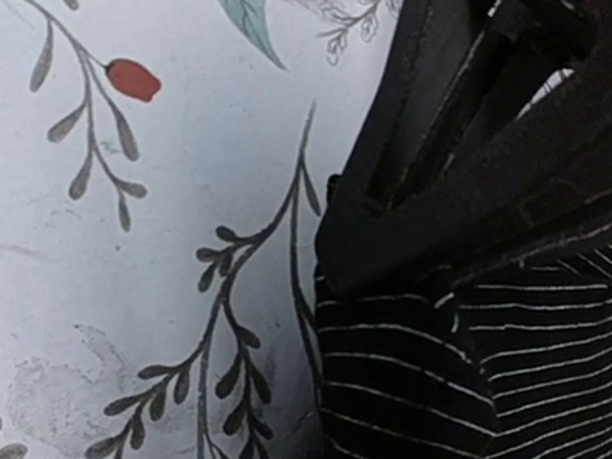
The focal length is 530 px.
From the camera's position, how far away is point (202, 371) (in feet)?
0.31

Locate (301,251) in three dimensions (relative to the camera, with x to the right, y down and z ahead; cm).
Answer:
(-0.1, 0.5, 10.7)

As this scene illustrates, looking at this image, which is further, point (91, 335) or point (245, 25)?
point (245, 25)

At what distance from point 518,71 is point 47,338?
100mm

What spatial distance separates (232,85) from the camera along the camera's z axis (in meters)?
0.10

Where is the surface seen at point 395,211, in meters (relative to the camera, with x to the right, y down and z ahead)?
(0.014, -0.003, 0.080)

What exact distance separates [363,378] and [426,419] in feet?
0.04

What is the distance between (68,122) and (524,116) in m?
0.08

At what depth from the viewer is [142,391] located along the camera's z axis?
0.286 feet

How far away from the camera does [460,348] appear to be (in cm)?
8.1

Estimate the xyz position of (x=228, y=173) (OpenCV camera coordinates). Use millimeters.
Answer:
(-15, -11, 102)

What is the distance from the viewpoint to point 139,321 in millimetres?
89

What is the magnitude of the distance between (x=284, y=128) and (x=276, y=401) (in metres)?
0.06

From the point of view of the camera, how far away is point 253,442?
9.6 cm

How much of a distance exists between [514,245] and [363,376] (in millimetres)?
32

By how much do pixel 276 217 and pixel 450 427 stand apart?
53 millimetres

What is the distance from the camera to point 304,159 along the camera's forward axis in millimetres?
111

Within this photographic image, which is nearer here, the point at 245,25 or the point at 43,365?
the point at 43,365

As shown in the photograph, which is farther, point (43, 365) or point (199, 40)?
point (199, 40)

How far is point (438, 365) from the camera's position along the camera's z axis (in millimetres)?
79

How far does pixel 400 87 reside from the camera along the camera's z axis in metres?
0.09
